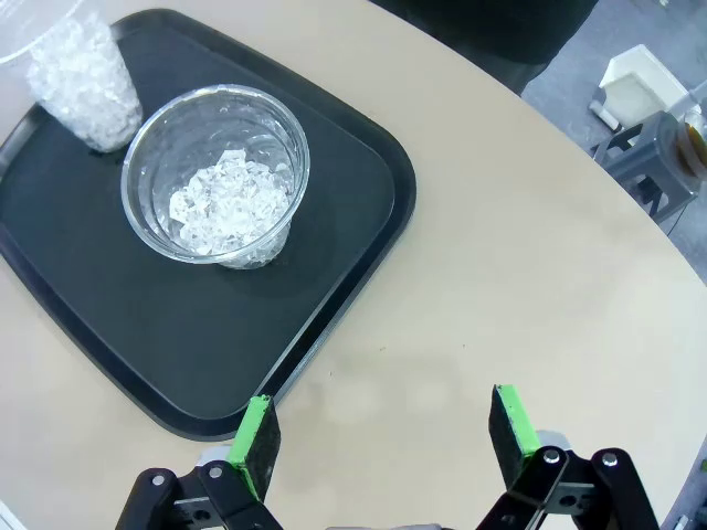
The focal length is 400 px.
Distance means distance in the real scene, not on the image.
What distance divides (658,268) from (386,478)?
0.28 metres

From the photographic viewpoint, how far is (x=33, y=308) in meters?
0.27

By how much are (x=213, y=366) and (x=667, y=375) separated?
0.37m

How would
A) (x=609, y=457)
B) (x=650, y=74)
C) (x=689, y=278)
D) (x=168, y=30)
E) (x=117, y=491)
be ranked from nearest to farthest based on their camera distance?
1. (x=609, y=457)
2. (x=117, y=491)
3. (x=689, y=278)
4. (x=168, y=30)
5. (x=650, y=74)

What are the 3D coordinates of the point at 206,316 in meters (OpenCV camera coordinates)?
(-0.097, 0.027, 0.268)

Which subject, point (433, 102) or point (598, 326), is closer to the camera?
point (598, 326)

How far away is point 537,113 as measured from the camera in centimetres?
29.5

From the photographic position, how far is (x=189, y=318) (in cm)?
26.8

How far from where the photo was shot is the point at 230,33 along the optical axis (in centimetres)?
31.4

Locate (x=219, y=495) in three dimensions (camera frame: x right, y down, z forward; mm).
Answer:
(-30, 51, 82)

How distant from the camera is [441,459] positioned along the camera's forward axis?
0.25m

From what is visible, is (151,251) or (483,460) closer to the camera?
(483,460)

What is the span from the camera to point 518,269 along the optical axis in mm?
273

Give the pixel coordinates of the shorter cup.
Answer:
(218, 178)

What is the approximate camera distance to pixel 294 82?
0.29 meters

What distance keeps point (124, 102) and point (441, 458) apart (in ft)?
1.08

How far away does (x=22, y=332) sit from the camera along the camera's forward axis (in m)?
0.27

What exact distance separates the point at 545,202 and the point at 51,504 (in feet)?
1.60
